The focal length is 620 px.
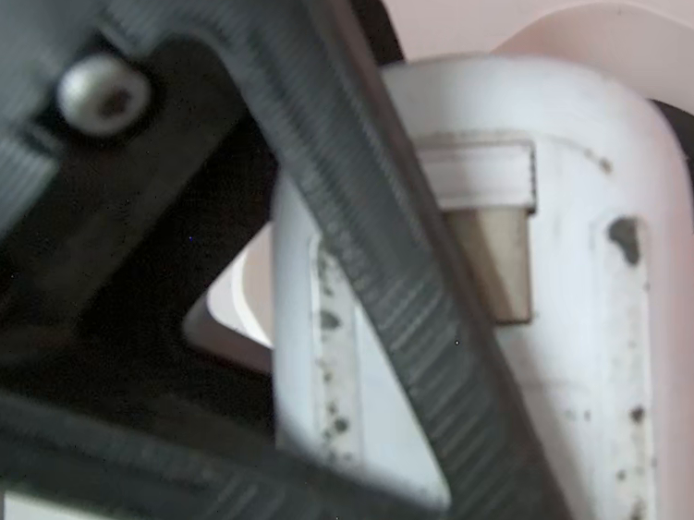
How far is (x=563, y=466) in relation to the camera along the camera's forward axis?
6.6cm

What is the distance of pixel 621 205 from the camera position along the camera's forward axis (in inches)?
2.58

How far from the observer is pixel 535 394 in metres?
0.07

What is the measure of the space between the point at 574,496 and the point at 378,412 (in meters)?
0.02

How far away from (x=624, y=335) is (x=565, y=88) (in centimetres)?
2.8

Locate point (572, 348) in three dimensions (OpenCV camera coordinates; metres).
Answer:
(0.025, 0.009, 0.066)

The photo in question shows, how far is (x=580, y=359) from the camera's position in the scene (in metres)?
0.07

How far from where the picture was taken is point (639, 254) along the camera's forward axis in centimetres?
6.5

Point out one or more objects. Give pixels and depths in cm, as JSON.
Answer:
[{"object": "white plastic computer mouse", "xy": [595, 403], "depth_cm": 6.5}]

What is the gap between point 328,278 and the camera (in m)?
0.07

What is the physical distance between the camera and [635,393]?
64 mm

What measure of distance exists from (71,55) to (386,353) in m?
0.04

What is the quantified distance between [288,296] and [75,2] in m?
0.03

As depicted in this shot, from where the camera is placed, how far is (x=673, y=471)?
0.207 feet

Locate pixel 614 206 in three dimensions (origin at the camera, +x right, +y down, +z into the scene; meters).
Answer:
(0.030, -0.006, 0.066)
